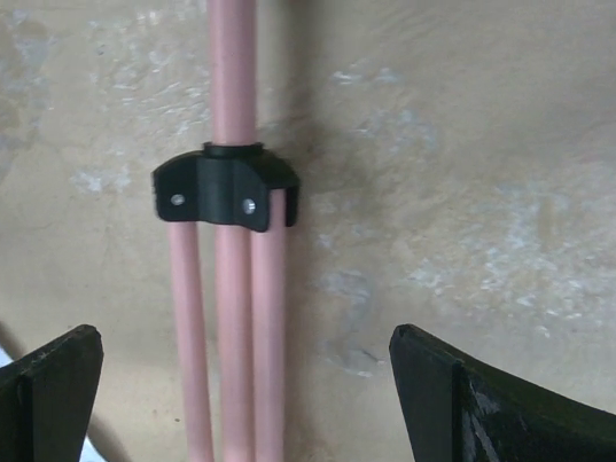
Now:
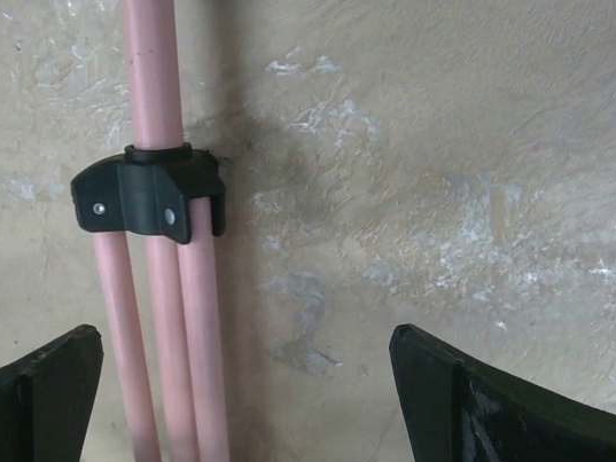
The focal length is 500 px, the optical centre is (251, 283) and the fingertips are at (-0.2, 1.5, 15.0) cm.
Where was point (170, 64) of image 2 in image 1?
[249, 68]
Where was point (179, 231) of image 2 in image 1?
[257, 219]
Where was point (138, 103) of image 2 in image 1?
[218, 103]
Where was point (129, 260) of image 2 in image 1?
[197, 249]
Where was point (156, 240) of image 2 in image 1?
[227, 229]
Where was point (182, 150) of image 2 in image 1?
[256, 148]
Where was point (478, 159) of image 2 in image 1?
[529, 169]
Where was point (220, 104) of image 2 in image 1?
[285, 109]
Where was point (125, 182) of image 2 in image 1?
[204, 175]
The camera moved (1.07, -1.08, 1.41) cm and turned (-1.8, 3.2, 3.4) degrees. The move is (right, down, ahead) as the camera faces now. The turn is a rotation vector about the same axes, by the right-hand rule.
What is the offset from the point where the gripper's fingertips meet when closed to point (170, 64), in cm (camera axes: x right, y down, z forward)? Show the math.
In image 1: (249, 68)
Lens distortion: small
Without the rotation = (249, 68) rotated by (1.8, -3.2, -3.4) degrees = (207, 50)
Shift in x = 207 - 170 = 37 px
Pixels from centre = 207 - 251 = -44 px
Depth = (focal length * move right - pixels from centre * move ahead) / shift = (500 * 1.07 - (-44) * 1.41) / 37 = (535 - (-62.04)) / 37 = 597.04 / 37 = 16.1 cm
Right of the camera = (x - centre x) * depth / focal length = (170 - 251) * 16.1 / 500 = -2.6 cm
Down from the camera = (y - centre y) * depth / focal length = (64 - 283) * 16.1 / 500 = -7.1 cm
From the fingertips = (right, down, depth) - fingertips = (-2.6, -7.1, 16.1) - (-0.2, 1.5, 15.0) = (-2.4, -8.6, 1.1) cm
Would the fingertips close on that exact spot? no
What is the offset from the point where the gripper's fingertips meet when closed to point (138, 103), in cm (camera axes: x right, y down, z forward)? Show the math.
In image 1: (218, 103)
Lens distortion: small
Without the rotation = (218, 103) rotated by (1.8, -3.2, -3.4) degrees = (178, 87)
Shift in x = 178 - 138 = 40 px
Pixels from centre = 178 - 251 = -73 px
Depth = (focal length * move right - pixels from centre * move ahead) / shift = (500 * 1.07 - (-73) * 1.41) / 40 = (535 - (-102.93)) / 40 = 637.93 / 40 = 15.9 cm
Right of the camera = (x - centre x) * depth / focal length = (138 - 251) * 15.9 / 500 = -3.6 cm
Down from the camera = (y - centre y) * depth / focal length = (103 - 283) * 15.9 / 500 = -5.7 cm
From the fingertips = (right, down, depth) - fingertips = (-3.6, -5.7, 15.9) - (-0.2, 1.5, 15.0) = (-3.4, -7.2, 0.9) cm
Would the fingertips close on that exact spot? no
